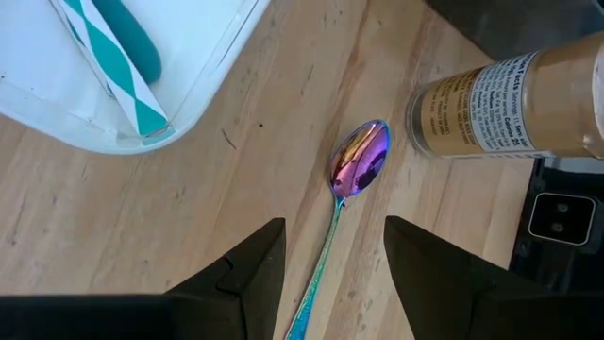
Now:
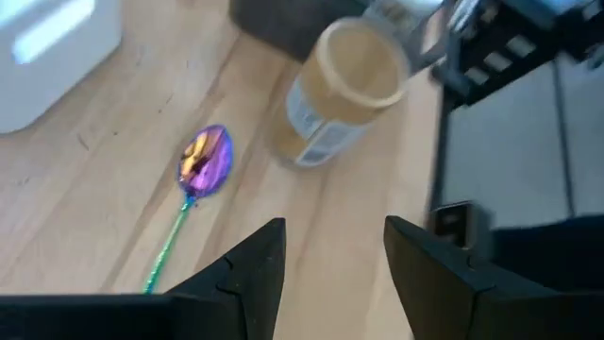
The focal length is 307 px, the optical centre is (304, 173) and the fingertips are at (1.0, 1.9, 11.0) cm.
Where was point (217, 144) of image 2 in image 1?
[373, 141]
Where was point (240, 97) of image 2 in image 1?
[380, 66]
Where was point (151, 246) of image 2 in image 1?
[308, 253]
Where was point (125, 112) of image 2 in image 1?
[266, 96]
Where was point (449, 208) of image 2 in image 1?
[562, 197]
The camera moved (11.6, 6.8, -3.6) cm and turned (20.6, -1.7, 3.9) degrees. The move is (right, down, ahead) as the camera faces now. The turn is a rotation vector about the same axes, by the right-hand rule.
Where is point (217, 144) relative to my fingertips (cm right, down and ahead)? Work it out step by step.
In image 1: (373, 141)
Lens distortion: small
Without the rotation = (373, 141) rotated by (-20.6, 1.7, -3.9) degrees = (386, 248)
Disparity in x = 386 - 217 = 169 px
Pixels from centre = 386 - 304 = 82 px
Depth = (focal length * move right - pixels from centre * move ahead) / disparity = (307 * 11.6 - 82 * (-3.6)) / 169 = (3561.2 - (-295.2)) / 169 = 3856.4 / 169 = 22.8 cm
Right of the camera = (x - centre x) * depth / focal length = (217 - 304) * 22.8 / 307 = -6.5 cm
Down from the camera = (y - centre y) * depth / focal length = (144 - 173) * 22.8 / 307 = -2.2 cm
Offset = (right, down, depth) - fingertips = (-6.5, -2.2, 22.8) - (1.0, 1.9, 11.0) = (-7.5, -4.1, 11.8) cm
Is that point where the fingertips would close? no
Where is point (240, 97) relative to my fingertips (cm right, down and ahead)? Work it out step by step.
In image 1: (380, 66)
Lens distortion: small
Without the rotation = (380, 66) rotated by (-20.6, 1.7, -3.9) degrees = (382, 175)
Disparity in x = 382 - 240 = 142 px
Pixels from centre = 382 - 304 = 78 px
Depth = (focal length * move right - pixels from centre * move ahead) / disparity = (307 * 11.6 - 78 * (-3.6)) / 142 = (3561.2 - (-280.8)) / 142 = 3842 / 142 = 27.1 cm
Right of the camera = (x - centre x) * depth / focal length = (240 - 304) * 27.1 / 307 = -5.6 cm
Down from the camera = (y - centre y) * depth / focal length = (97 - 173) * 27.1 / 307 = -6.7 cm
Offset = (right, down, depth) - fingertips = (-5.6, -6.7, 27.1) - (1.0, 1.9, 11.0) = (-6.6, -8.6, 16.1) cm
Is that point where the fingertips would close? no
